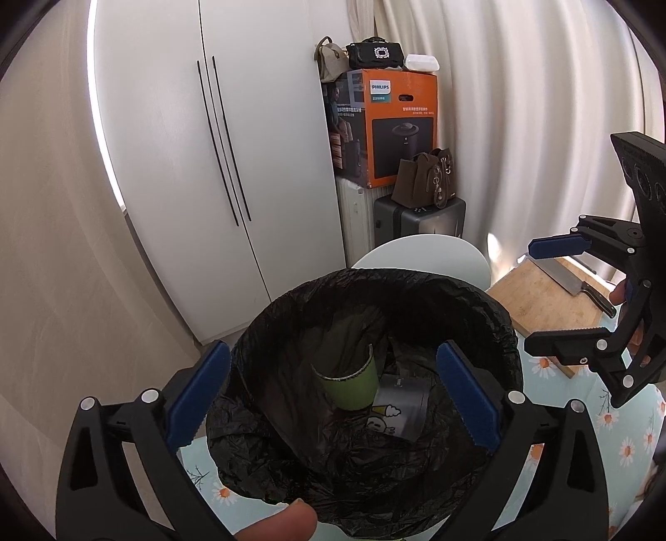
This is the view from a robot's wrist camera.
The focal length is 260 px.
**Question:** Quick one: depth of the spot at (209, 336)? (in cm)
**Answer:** It's about 132 cm away.

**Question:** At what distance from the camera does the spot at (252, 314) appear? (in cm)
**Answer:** 140 cm from the camera.

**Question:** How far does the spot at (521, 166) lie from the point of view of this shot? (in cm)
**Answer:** Depth: 75 cm.

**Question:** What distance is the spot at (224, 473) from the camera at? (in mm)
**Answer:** It's 117 mm away.

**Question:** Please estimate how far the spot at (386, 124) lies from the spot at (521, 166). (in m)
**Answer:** That's roughly 0.58 m.

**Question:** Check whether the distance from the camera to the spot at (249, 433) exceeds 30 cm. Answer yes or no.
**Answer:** No.

